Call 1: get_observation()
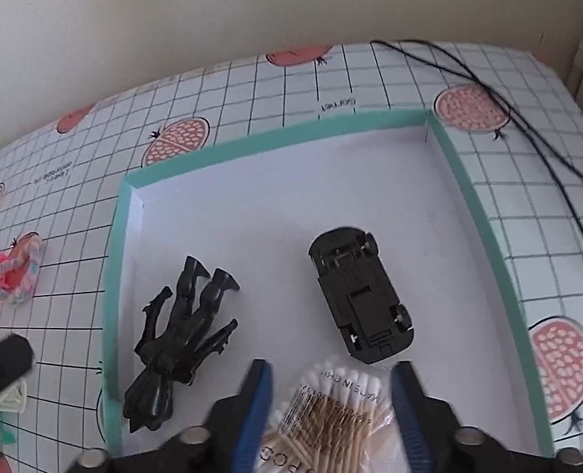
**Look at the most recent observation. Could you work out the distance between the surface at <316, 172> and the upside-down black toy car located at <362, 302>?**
108 millimetres

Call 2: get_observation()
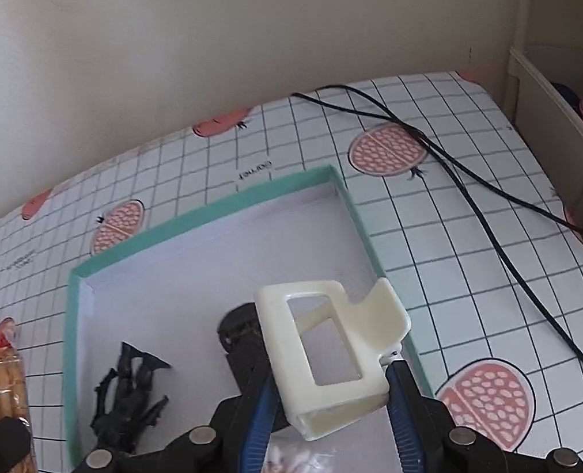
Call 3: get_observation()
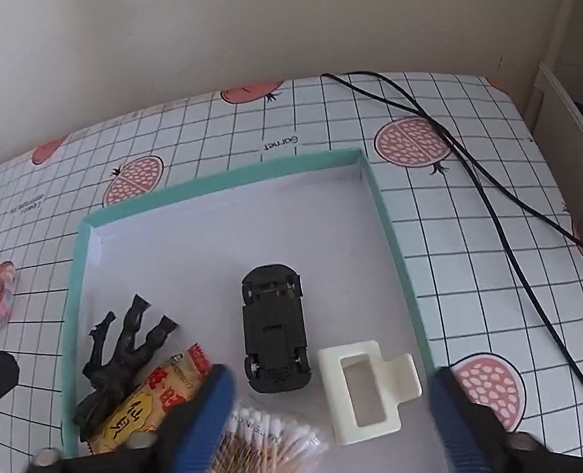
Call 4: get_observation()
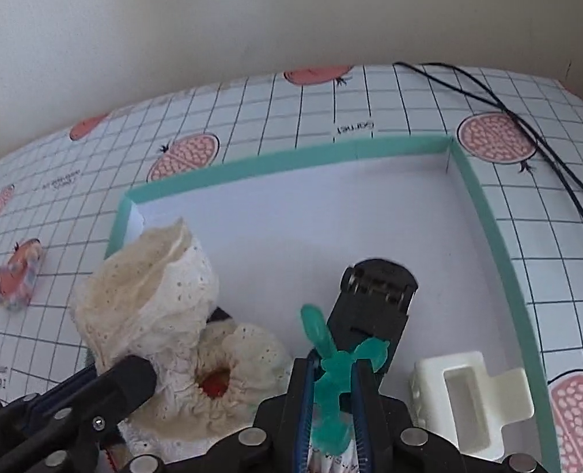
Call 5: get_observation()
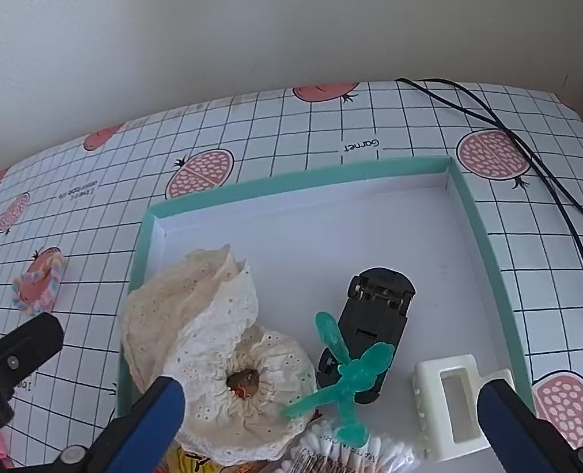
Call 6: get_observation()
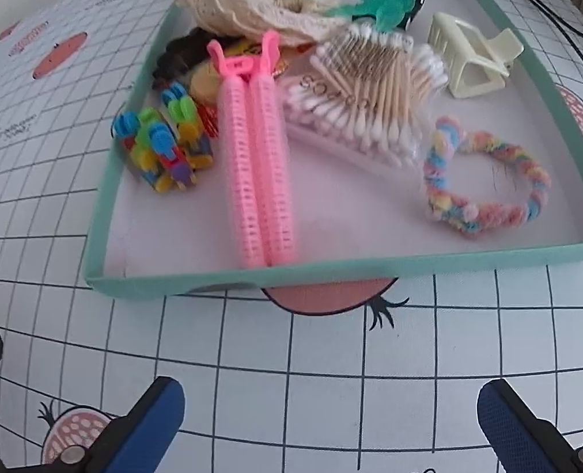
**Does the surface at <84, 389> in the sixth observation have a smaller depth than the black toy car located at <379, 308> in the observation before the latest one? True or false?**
true

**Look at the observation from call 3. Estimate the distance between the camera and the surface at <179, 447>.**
70 millimetres

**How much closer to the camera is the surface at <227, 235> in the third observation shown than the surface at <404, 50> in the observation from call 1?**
51 millimetres

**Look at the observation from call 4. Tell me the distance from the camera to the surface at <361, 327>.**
148 millimetres

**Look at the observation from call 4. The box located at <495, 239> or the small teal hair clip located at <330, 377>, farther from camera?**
the box

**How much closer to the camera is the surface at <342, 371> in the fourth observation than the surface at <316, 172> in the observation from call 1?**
117 millimetres

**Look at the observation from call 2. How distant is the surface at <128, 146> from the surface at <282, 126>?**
237 millimetres

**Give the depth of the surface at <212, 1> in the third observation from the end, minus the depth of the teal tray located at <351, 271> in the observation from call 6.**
199 millimetres

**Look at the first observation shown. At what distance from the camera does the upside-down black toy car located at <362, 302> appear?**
165 millimetres

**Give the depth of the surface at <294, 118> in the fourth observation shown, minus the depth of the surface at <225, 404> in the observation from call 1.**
194 millimetres

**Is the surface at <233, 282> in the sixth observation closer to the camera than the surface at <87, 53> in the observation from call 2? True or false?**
true

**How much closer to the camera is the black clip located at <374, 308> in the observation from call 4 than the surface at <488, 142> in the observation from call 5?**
110 millimetres

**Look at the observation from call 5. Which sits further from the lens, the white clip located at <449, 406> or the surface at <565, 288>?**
the surface at <565, 288>

